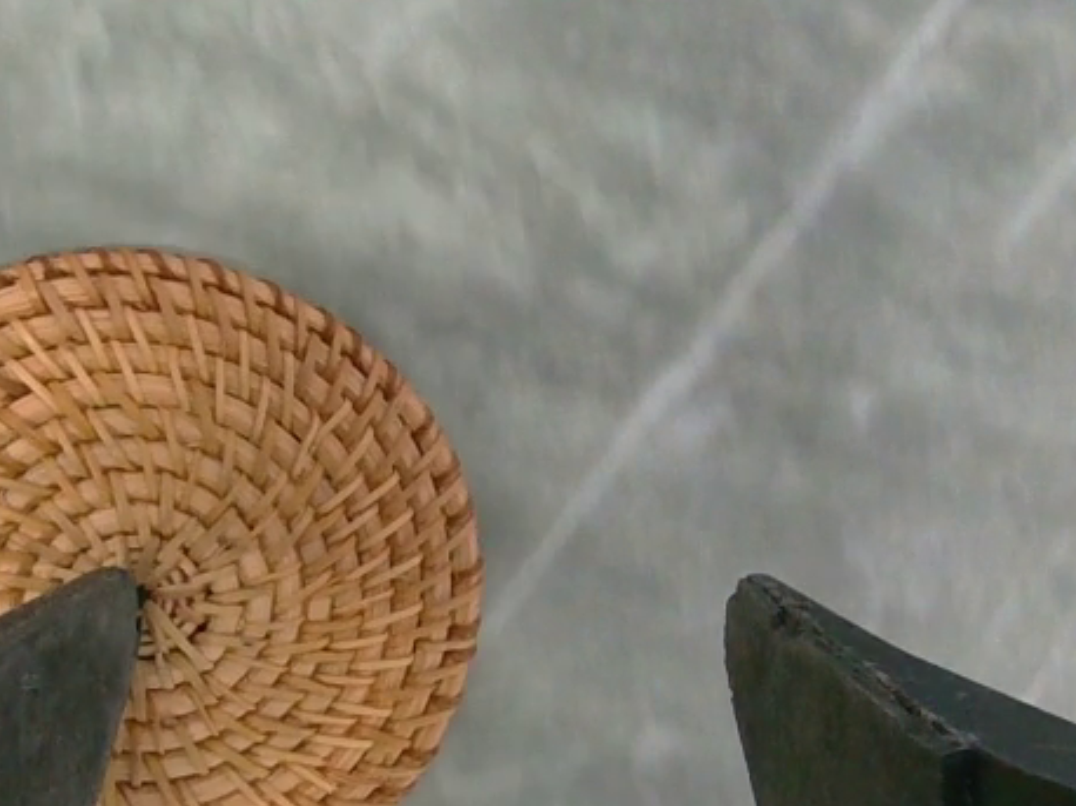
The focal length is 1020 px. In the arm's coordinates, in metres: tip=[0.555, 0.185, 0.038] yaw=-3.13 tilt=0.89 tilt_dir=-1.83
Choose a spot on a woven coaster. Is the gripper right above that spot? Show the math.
Woven coaster: pixel (120, 412)
Going straight down, the gripper lands at: (405, 583)
Error right in the picture ≈ -0.042 m
Error up in the picture ≈ 0.026 m
Picture right, in the arm's axes = (cos(yaw), sin(yaw)) = (cos(-3.13), sin(-3.13)) = (-1.000, -0.012)
Picture up, in the arm's axes = (-sin(yaw), cos(yaw)) = (0.012, -1.000)
Move = error right · picture right + error up · picture up = -0.042 · (-1.000, -0.012) + 0.026 · (0.012, -1.000) = (0.042, -0.025) m
New position = tip + move = (0.555, 0.185) + (0.042, -0.025) = (0.597, 0.160) m
Length of the move = √(0.042² + (-0.025)²) = 0.049 m
Lined up (within 0.02 m)? 0.049 ≥ 0.02, so no
